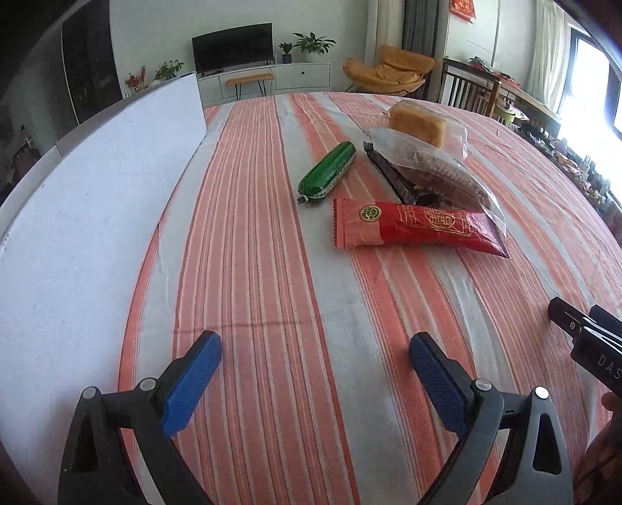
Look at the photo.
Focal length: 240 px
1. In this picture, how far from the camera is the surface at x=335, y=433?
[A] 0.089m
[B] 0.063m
[A] 0.089m
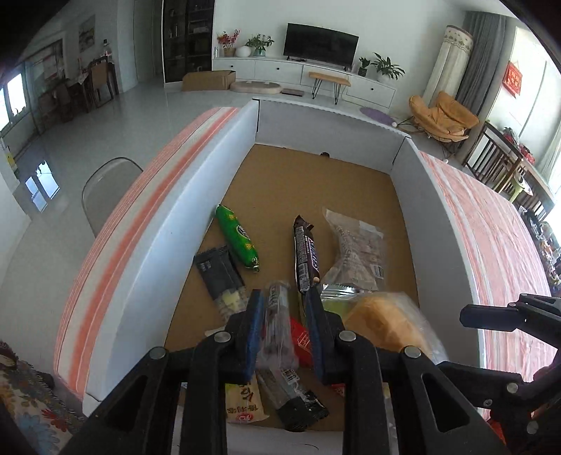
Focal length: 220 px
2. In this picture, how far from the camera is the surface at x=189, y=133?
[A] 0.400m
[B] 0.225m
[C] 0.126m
[A] 0.400m
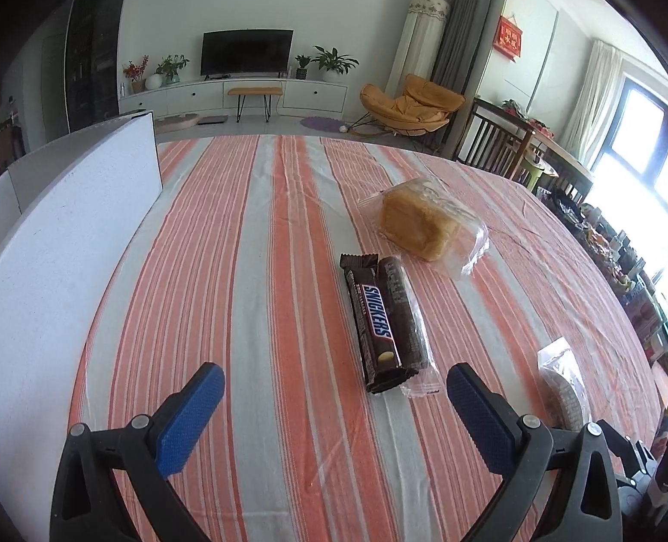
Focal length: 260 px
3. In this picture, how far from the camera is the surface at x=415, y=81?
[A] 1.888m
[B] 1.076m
[A] 1.888m
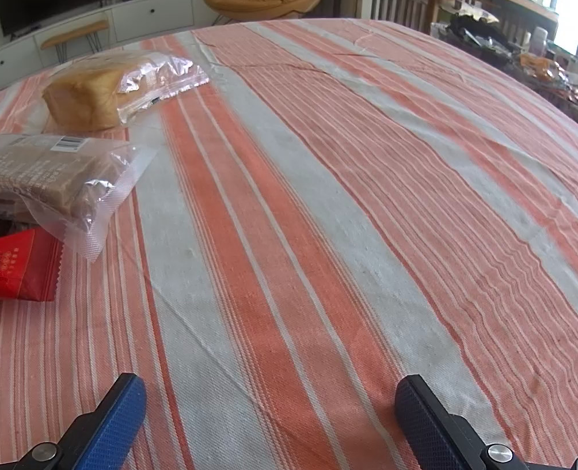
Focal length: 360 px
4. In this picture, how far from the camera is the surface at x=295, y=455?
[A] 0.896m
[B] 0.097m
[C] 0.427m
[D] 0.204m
[B] 0.097m
